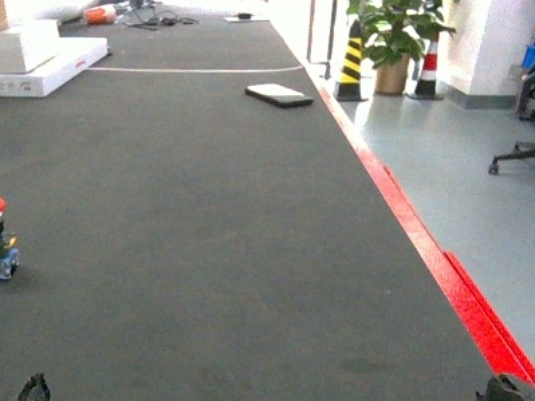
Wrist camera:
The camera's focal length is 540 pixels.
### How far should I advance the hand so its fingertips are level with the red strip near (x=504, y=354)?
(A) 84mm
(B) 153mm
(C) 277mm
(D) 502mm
(C) 277mm

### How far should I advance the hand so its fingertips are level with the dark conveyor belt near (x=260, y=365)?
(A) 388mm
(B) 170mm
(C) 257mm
(C) 257mm

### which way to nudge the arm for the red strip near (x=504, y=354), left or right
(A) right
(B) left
(A) right

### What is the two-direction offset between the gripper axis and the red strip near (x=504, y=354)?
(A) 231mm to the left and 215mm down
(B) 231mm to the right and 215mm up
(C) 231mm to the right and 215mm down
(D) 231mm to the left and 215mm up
(C) 231mm to the right and 215mm down

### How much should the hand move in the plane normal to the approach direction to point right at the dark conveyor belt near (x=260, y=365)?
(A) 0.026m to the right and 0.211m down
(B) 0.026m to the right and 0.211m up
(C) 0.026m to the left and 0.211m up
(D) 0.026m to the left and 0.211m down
(A) 0.026m to the right and 0.211m down

